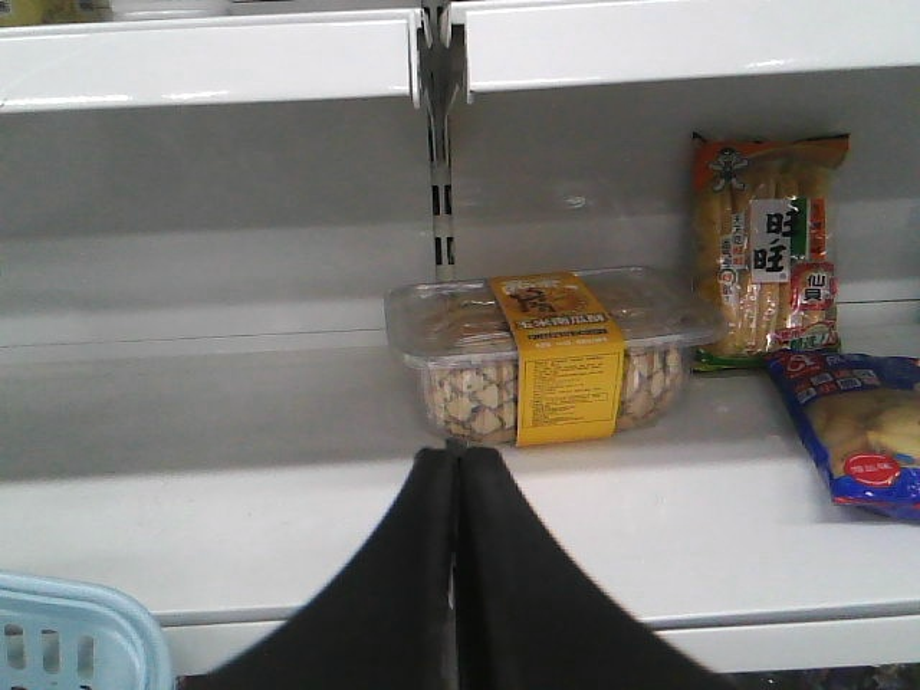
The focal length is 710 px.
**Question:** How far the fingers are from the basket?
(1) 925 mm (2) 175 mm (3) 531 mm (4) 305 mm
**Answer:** (4) 305 mm

